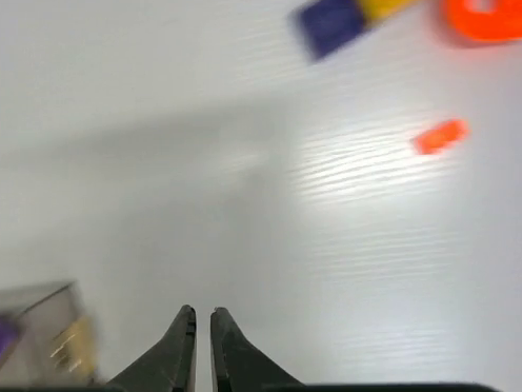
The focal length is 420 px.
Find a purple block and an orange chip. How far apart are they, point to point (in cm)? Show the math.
Purple block: pixel (329, 23), depth ≈ 23.5 cm
Orange chip: pixel (439, 135), depth ≈ 24.7 cm
Gap in the image plane ≈ 9.2 cm
Depth gap = 24.7 - 23.5 = 1.2 cm
Straight-line distance = √(gap in the image plane² + depth gap²) = √(9.2² + 1.2²) = 9.3 cm
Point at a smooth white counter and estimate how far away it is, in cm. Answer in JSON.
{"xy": [25, 122], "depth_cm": 28.1}
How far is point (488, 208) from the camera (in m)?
0.252
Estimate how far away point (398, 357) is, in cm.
28.0
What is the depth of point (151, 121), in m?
0.269
